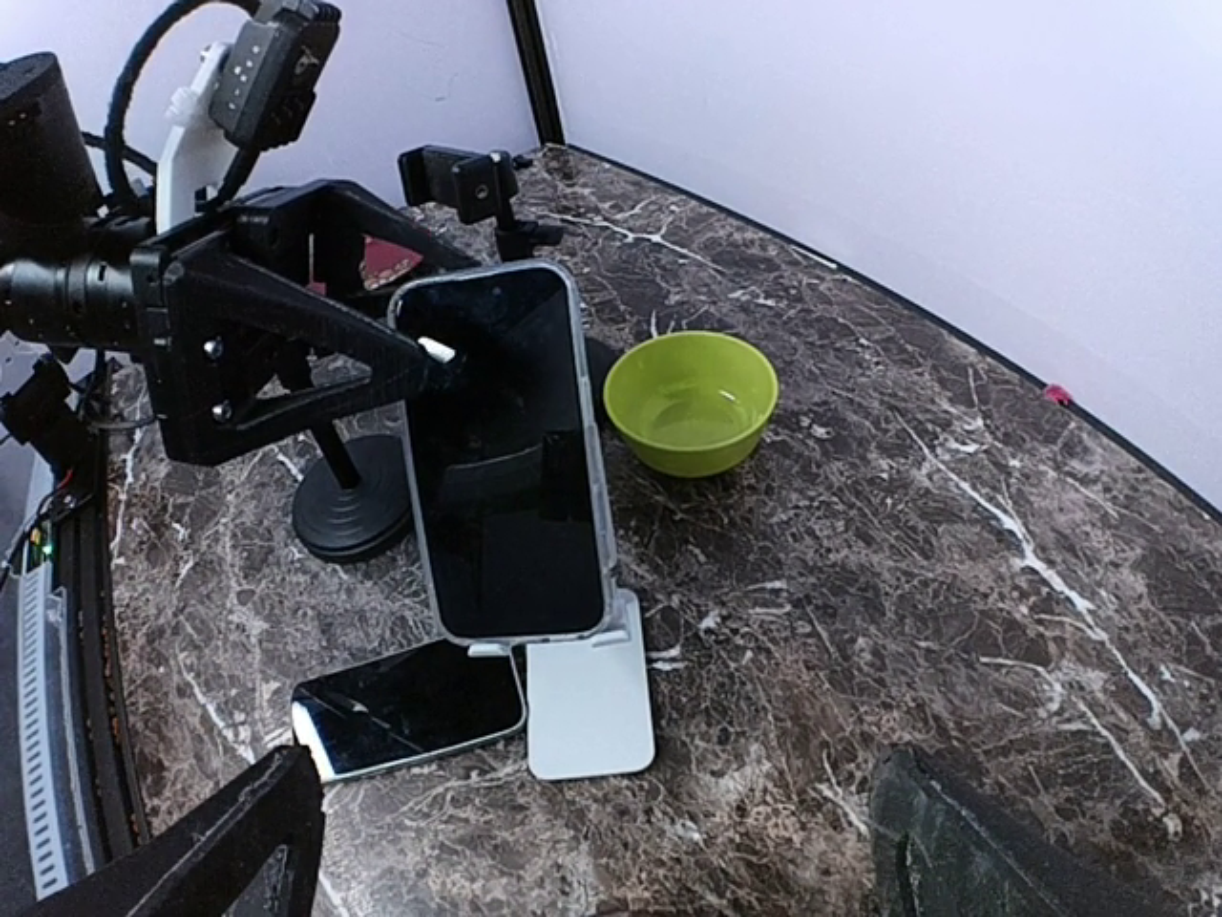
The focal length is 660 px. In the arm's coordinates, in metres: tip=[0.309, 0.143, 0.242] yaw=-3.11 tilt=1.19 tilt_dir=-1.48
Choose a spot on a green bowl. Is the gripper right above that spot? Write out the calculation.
Green bowl: pixel (690, 396)
Spot straight below the gripper: (664, 897)
Offset right in the image: about 0.038 m
Offset up in the image: about 0.324 m
Image right, in the arm's axes = (cos(yaw), sin(yaw)) = (cos(-3.11), sin(-3.11)) = (-1.000, -0.032)
Image up, in the arm's axes = (-sin(yaw), cos(yaw)) = (0.032, -1.000)
Move = offset right * image right + offset up * image up = 0.038 * (-1.000, -0.032) + 0.324 * (0.032, -1.000) = (-0.028, -0.325) m
Target = tip + move = (0.309, 0.143) + (-0.028, -0.325) = (0.281, -0.182) m
Length of the move = sqrt((-0.028)^2 + (-0.325)^2) = 0.326 m
Lined up (within 0.02 m)? 0.326 >= 0.02, so no
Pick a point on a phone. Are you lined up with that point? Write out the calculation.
Phone: pixel (430, 702)
Spot straight below the gripper: (664, 897)
Offset right in the image: about -0.128 m
Offset up in the image: about 0.109 m
Image right, in the arm's axes = (cos(yaw), sin(yaw)) = (cos(-3.11), sin(-3.11)) = (-1.000, -0.032)
Image up, in the arm's axes = (-sin(yaw), cos(yaw)) = (0.032, -1.000)
Move = offset right * image right + offset up * image up = -0.128 * (-1.000, -0.032) + 0.109 * (0.032, -1.000) = (0.131, -0.105) m
Target = tip + move = (0.309, 0.143) + (0.131, -0.105) = (0.440, 0.038) m
Length of the move = sqrt(0.131^2 + (-0.105)^2) = 0.168 m
Lined up (within 0.02 m)? 0.168 >= 0.02, so no
